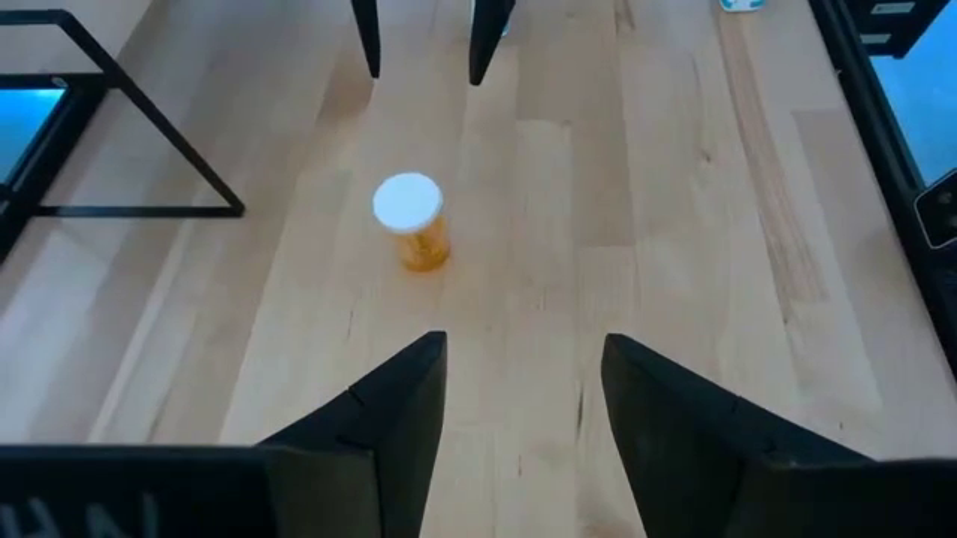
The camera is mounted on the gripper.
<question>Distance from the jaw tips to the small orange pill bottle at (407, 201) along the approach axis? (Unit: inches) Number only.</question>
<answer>8.7</answer>
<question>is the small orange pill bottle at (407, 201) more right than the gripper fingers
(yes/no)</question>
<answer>No.</answer>
